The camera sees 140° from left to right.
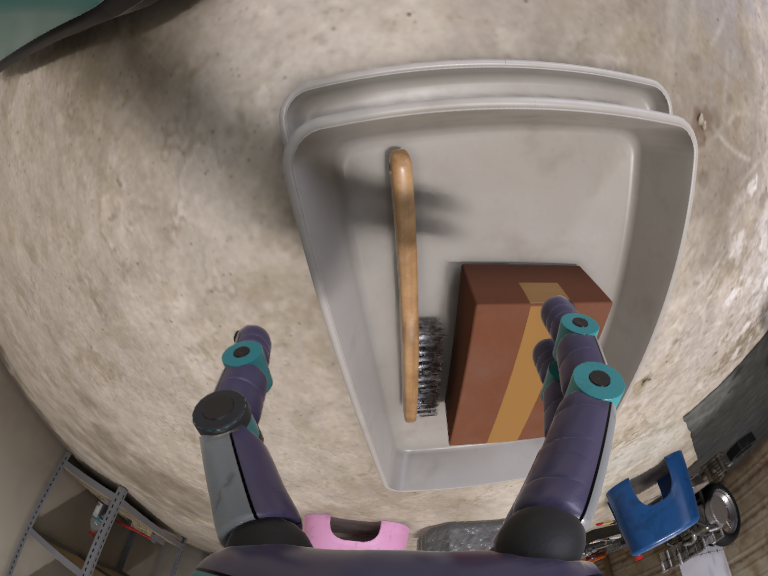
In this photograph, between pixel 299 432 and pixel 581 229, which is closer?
pixel 581 229

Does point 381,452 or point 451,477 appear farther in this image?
point 451,477

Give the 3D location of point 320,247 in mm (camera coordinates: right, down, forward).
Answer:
(-40, -25, 193)

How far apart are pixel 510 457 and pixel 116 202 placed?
0.56m

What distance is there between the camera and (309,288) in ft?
0.90

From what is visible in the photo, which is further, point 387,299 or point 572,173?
point 387,299

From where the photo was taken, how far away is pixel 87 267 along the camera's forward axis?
0.28 meters

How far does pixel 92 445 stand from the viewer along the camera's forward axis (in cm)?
66.8

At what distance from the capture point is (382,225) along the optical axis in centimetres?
23.5

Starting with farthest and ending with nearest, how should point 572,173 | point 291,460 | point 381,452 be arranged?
point 291,460
point 381,452
point 572,173

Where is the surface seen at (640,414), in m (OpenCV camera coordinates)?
(0.425, 0.209, 0.368)

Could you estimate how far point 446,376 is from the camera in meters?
0.32

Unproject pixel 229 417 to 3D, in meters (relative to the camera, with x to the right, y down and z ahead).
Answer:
(-0.040, 0.034, 0.071)

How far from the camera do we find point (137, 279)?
0.28 meters

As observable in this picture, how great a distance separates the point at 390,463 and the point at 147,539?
2.96m

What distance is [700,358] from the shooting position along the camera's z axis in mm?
304

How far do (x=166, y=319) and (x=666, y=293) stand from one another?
19.86 inches

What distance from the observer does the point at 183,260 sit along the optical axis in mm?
266

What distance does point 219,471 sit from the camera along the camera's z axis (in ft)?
0.18

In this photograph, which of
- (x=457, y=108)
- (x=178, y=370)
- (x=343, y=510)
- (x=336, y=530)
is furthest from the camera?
(x=336, y=530)

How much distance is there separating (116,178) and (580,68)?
412mm

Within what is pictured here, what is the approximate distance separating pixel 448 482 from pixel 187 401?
1.291ft

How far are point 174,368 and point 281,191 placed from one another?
30.3cm
